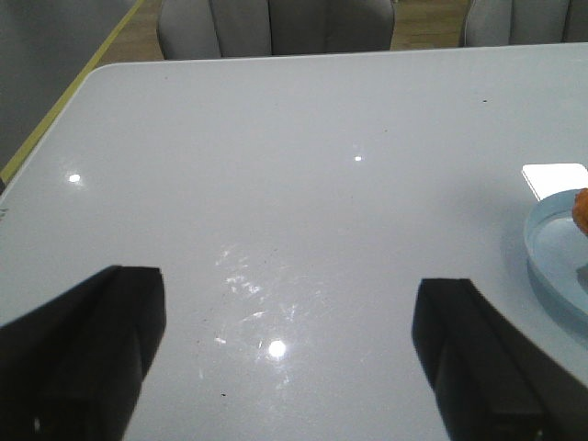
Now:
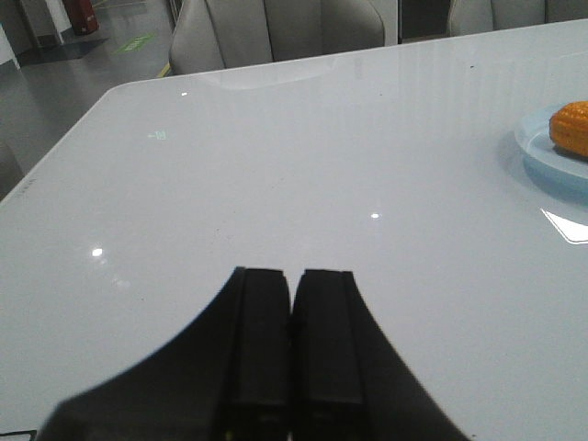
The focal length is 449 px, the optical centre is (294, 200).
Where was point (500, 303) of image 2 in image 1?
out of view
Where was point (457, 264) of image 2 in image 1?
hidden
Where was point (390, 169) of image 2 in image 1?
[389, 249]
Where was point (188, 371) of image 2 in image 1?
on the gripper
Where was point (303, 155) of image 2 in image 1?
[299, 213]
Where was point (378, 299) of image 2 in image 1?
out of view
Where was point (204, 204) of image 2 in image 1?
[192, 274]
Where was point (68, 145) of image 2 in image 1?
[45, 157]
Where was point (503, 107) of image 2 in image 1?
[511, 172]
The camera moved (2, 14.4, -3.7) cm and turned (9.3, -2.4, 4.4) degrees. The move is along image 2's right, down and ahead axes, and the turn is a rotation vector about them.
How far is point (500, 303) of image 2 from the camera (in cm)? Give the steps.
Same point in image 1: out of view, so can't triangulate
Depth by eye ≈ 30.2 cm
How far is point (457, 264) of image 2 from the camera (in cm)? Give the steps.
Same point in image 1: hidden, so can't triangulate
Depth by eye ≈ 33.8 cm
